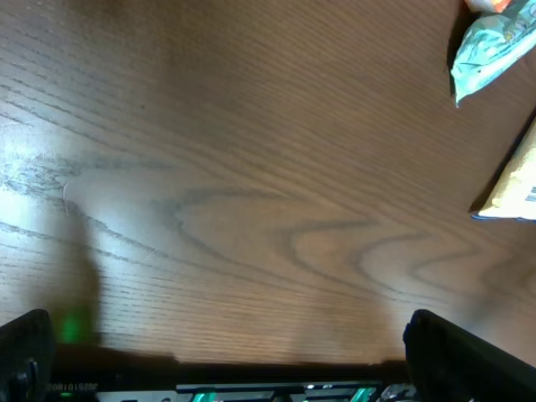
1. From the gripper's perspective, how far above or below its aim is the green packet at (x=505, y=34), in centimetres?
About 6.7 cm up.
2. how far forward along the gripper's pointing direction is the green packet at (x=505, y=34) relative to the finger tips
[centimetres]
22.9 cm from the fingertips.
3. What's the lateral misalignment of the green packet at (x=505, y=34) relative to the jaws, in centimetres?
Roughly 20.9 cm right for the green packet at (x=505, y=34).
